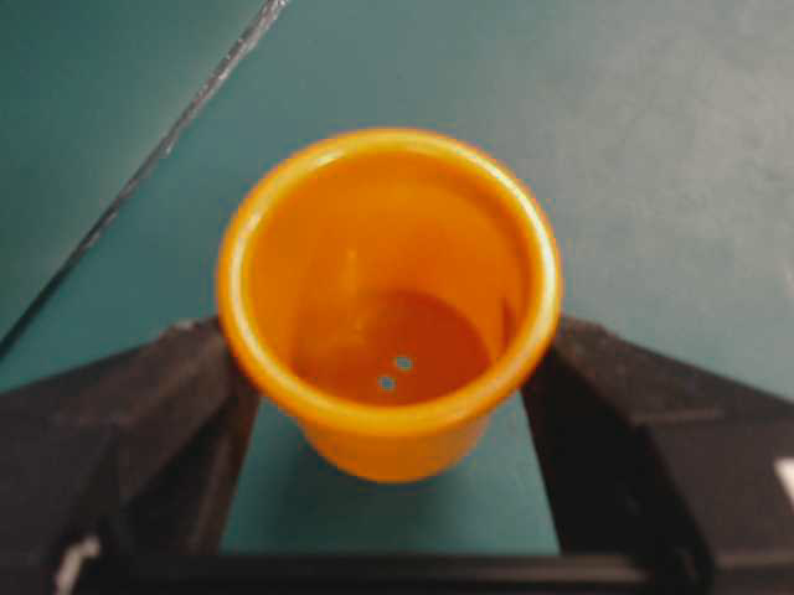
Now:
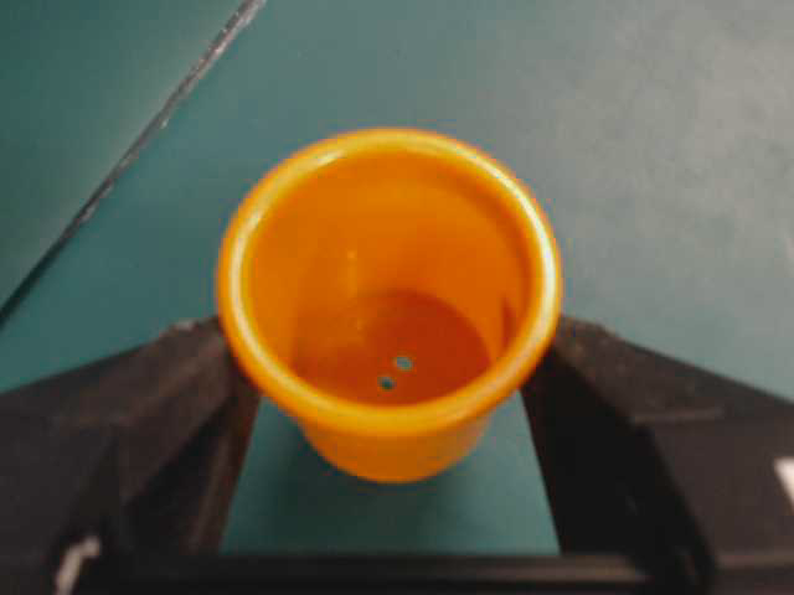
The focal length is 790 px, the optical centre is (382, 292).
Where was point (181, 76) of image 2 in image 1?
[190, 98]
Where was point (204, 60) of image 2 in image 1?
[208, 85]
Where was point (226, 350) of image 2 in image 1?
on the gripper
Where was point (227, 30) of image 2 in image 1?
[231, 56]
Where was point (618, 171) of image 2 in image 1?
[619, 197]
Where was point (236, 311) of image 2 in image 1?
moved
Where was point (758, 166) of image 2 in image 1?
[756, 193]
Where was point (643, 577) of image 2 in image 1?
on the gripper
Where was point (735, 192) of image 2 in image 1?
[733, 219]
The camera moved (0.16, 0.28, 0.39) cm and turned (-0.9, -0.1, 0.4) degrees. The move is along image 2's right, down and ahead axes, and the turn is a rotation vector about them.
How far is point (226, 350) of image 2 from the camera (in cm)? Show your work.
Match in image 1: it moves with the camera, so can't triangulate
Estimated depth ≈ 13.5 cm
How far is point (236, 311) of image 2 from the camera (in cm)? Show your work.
Match in image 1: it moved, so can't triangulate
Estimated depth ≈ 13.2 cm
